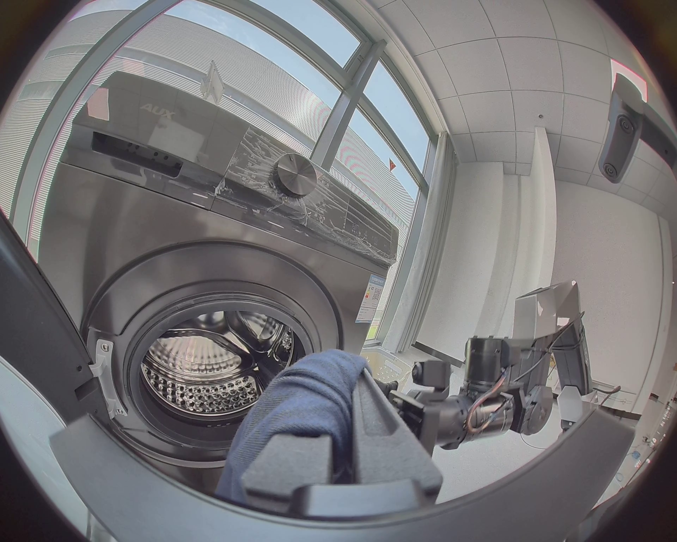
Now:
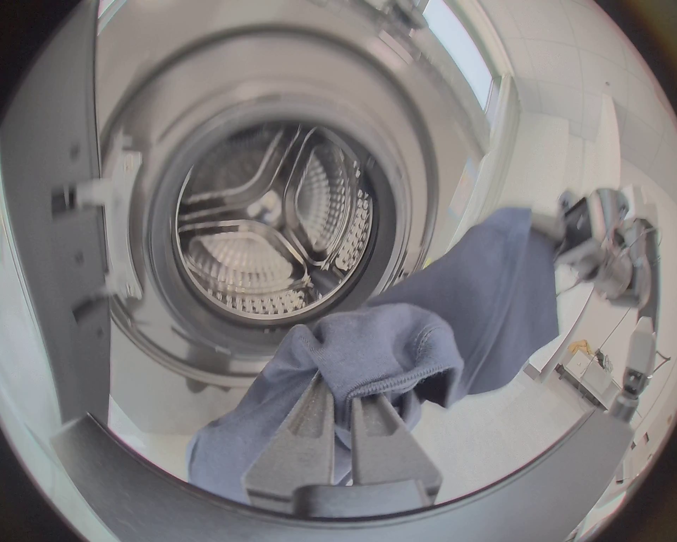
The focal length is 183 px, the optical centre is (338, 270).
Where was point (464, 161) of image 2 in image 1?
[367, 281]
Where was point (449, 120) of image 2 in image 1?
[344, 260]
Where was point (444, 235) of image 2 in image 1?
[357, 340]
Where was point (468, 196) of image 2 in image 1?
[377, 302]
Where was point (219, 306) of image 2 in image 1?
[183, 412]
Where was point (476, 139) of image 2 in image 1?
[378, 258]
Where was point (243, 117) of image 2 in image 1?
[173, 324]
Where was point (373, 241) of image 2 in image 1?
[294, 356]
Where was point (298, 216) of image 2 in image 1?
[241, 319]
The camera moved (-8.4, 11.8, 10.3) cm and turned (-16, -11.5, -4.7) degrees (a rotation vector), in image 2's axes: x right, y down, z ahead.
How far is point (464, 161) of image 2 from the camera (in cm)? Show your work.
Match in image 1: (367, 281)
Lens distortion: too large to triangulate
Depth by eye ~ 25.1 cm
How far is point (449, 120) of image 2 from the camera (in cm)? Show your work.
Match in image 1: (344, 260)
Lens distortion: too large to triangulate
Depth by eye ~ 19.3 cm
